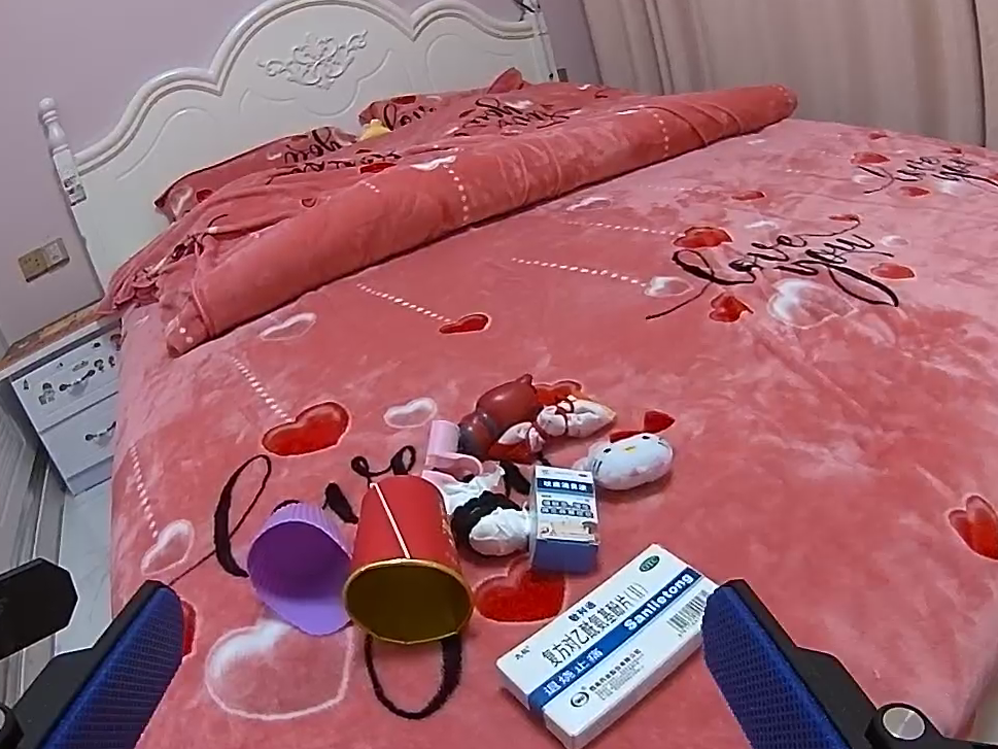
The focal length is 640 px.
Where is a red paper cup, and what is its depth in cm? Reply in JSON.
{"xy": [406, 587], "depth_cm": 33.8}
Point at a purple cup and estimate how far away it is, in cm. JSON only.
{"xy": [297, 555], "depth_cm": 38.7}
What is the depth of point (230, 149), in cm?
194.5
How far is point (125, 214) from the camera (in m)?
1.86
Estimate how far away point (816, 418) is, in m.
0.41
